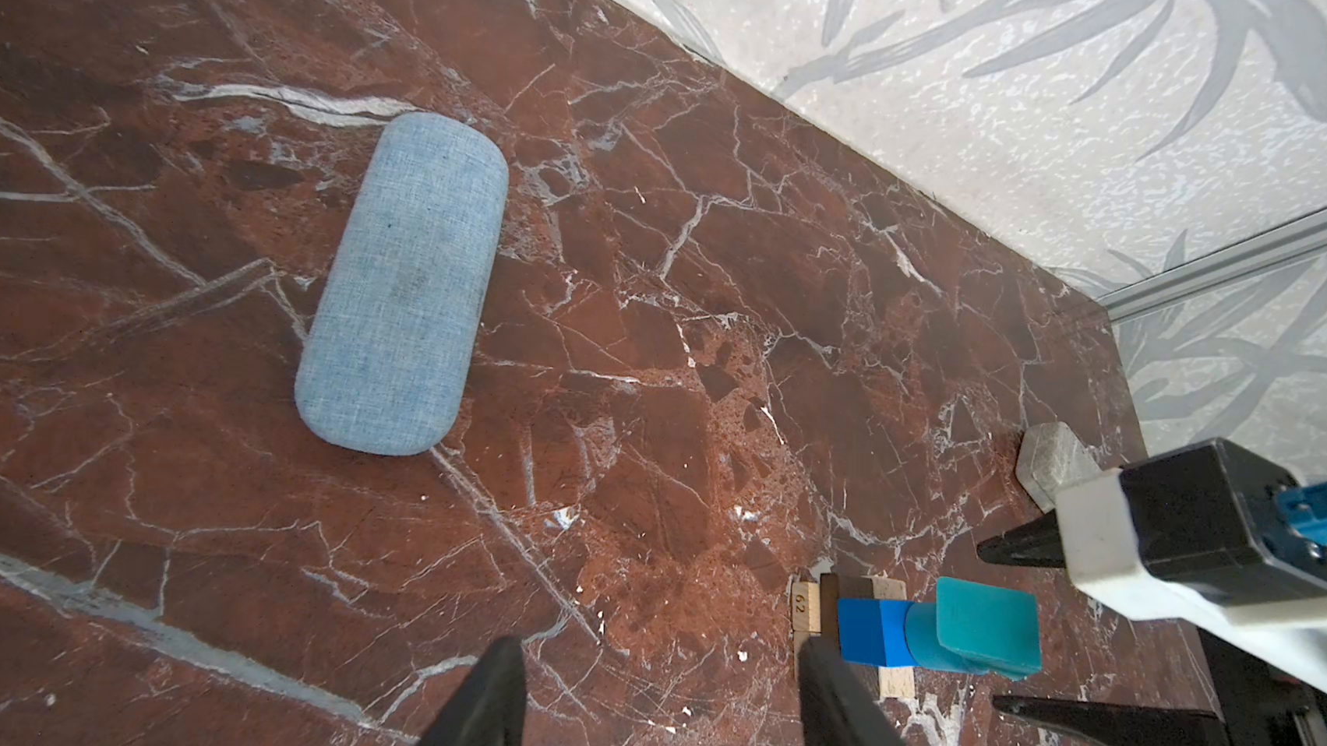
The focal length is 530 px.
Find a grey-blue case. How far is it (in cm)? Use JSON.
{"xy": [401, 285], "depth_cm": 21.9}
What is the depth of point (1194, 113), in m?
0.50
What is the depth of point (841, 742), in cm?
7.3
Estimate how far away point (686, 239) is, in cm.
36.3
